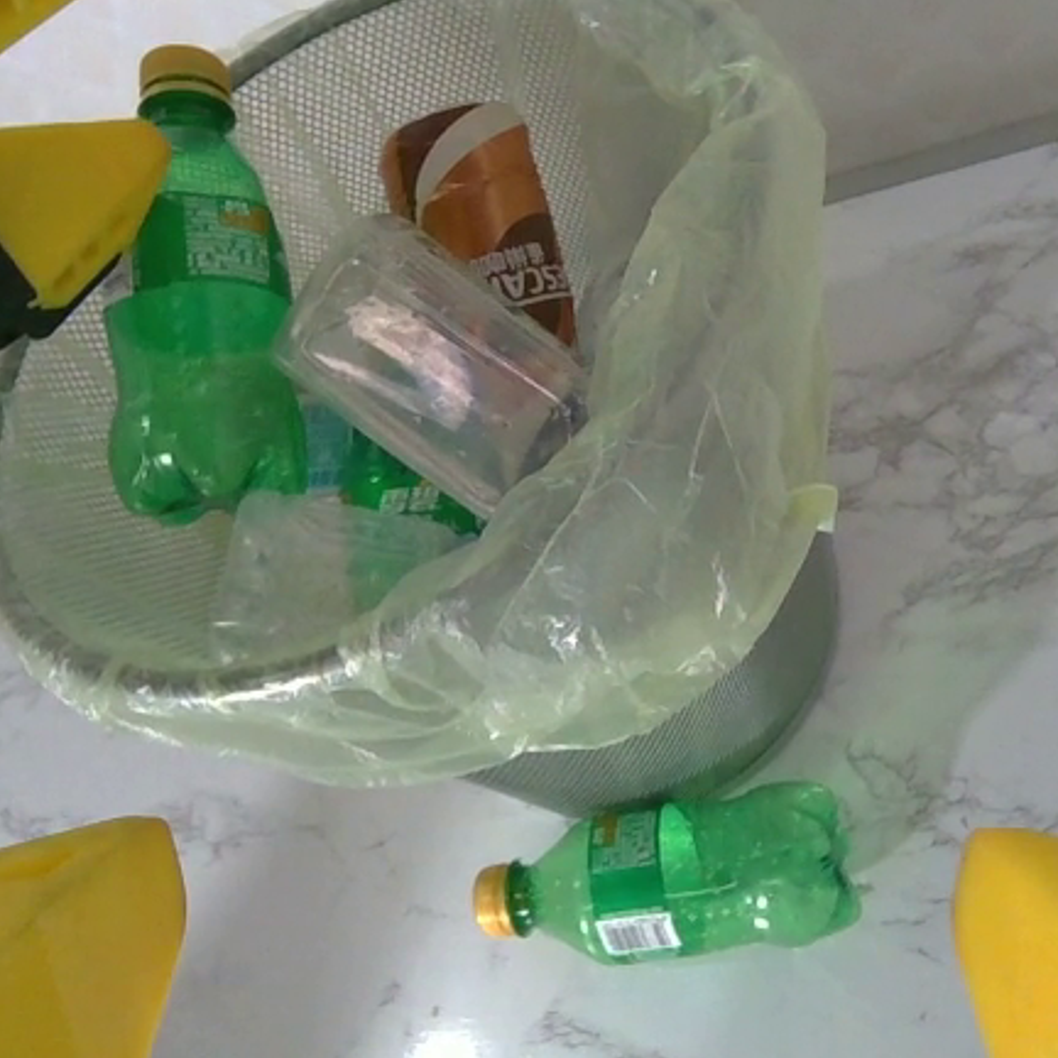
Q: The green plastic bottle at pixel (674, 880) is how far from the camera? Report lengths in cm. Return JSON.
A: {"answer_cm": 37.6}
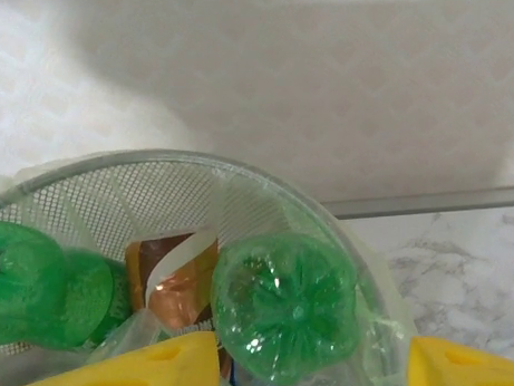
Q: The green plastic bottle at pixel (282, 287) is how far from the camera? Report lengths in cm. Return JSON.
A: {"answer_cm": 19.4}
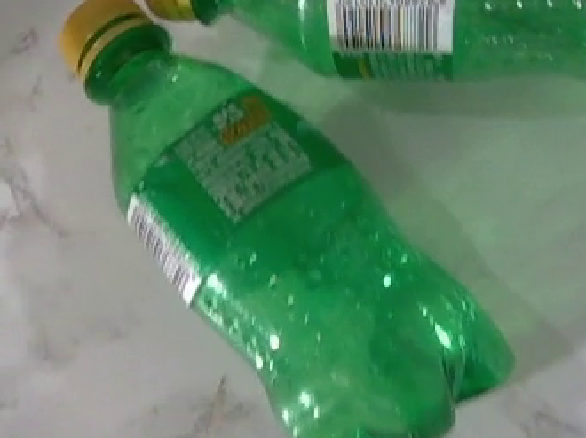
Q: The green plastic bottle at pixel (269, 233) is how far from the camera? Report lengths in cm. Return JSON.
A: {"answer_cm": 17.2}
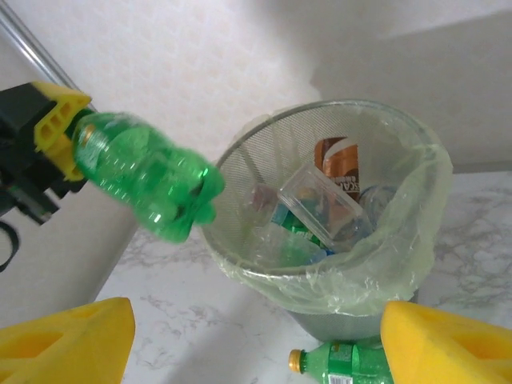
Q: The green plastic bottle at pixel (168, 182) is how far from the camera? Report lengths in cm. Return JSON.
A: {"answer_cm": 20.6}
